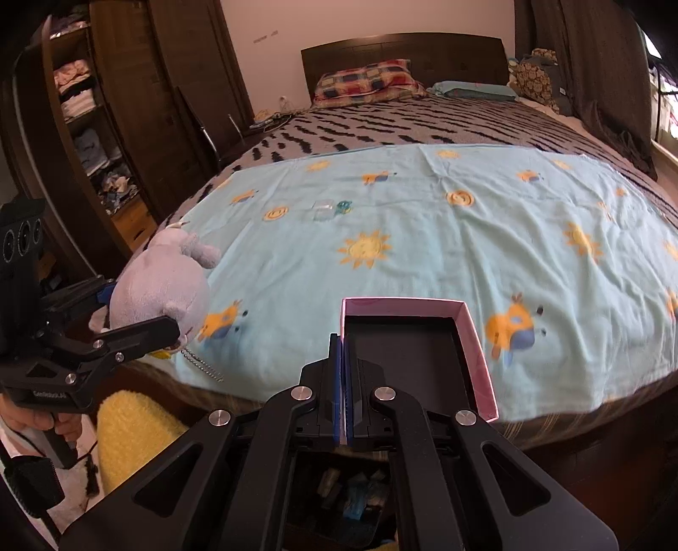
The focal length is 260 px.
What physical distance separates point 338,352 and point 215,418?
0.187 ft

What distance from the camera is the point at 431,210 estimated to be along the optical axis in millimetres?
325

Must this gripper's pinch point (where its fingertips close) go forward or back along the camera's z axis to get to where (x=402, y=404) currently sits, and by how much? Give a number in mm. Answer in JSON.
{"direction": "back", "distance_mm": 58}

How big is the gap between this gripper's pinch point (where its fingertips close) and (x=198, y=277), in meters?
0.095

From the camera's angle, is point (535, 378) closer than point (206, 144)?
Yes

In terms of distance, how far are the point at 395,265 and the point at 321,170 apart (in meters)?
0.355

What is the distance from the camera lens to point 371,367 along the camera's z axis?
9.6 cm

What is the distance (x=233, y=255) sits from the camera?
351 mm

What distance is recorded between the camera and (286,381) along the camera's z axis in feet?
0.697

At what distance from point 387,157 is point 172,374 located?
0.546 meters

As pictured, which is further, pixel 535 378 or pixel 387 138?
pixel 387 138

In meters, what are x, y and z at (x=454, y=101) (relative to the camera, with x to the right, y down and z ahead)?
(0.623, -0.952, 1.054)

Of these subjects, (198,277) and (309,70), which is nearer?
(198,277)

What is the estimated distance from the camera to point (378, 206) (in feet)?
1.183

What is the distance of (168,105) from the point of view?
1030 mm

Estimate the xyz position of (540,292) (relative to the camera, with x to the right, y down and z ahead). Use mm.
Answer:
(181, 12, 182)

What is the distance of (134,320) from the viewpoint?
4.41 inches

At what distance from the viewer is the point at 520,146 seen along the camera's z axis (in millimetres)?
472

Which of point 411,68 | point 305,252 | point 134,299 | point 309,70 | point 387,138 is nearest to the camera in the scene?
point 134,299

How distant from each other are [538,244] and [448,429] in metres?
0.255

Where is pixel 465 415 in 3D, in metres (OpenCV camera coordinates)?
(0.038, 0.040, 0.063)

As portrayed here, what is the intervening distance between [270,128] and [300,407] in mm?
1815

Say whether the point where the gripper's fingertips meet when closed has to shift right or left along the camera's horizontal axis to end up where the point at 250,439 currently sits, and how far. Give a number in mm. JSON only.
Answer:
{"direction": "left", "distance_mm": 27}

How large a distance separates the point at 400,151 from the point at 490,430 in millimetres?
578

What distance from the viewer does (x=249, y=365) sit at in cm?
22.6

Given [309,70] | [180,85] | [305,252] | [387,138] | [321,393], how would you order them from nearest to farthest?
[321,393]
[305,252]
[387,138]
[180,85]
[309,70]

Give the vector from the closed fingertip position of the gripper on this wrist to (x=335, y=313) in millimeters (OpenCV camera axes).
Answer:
(-3, -5, 107)
